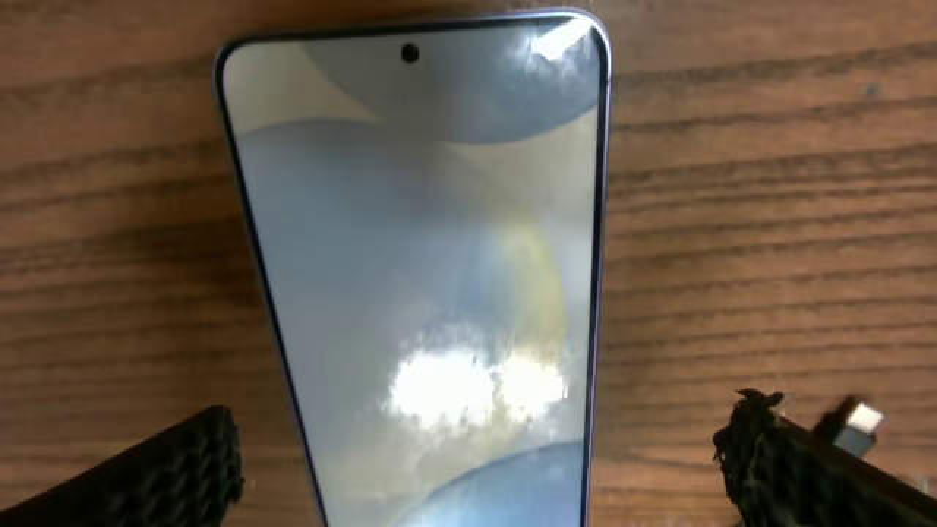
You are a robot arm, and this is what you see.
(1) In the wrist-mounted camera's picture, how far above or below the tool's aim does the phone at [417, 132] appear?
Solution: Up: 5.4 centimetres
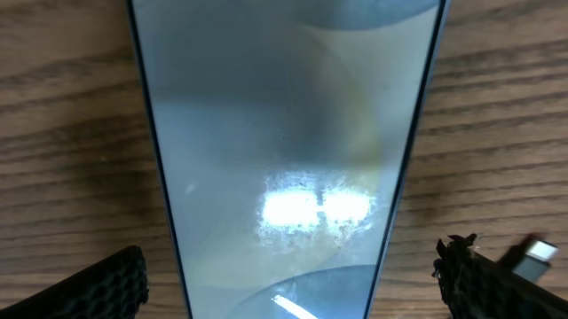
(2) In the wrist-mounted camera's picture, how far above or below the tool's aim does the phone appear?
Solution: Up: 5.8 centimetres
